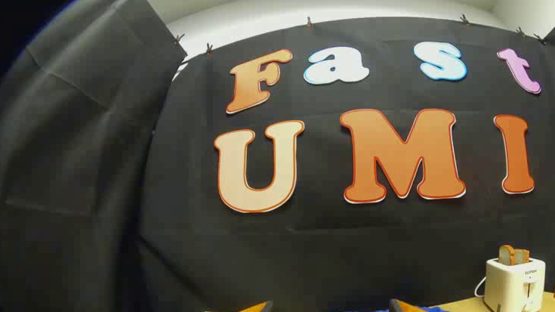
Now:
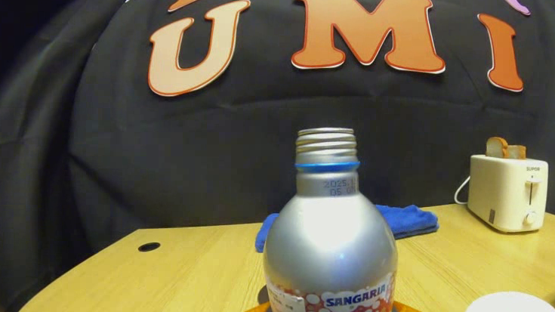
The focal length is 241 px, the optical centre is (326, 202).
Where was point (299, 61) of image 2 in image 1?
[350, 196]
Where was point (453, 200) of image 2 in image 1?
[473, 294]
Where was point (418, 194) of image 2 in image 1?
[445, 294]
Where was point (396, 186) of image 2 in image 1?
[428, 291]
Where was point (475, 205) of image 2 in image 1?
[488, 299]
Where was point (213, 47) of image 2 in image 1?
[277, 171]
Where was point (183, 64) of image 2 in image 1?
[251, 183]
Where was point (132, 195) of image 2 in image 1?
[202, 286]
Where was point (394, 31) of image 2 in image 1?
[424, 160]
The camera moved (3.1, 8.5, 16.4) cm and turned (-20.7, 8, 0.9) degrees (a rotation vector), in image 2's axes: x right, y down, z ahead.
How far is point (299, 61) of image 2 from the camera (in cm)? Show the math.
Same point in image 1: (350, 196)
Lens distortion: too large to triangulate
Estimated depth ≈ 41.8 cm
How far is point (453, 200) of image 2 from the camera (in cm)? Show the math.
Same point in image 1: (473, 294)
Lens distortion: too large to triangulate
Estimated depth ≈ 58.9 cm
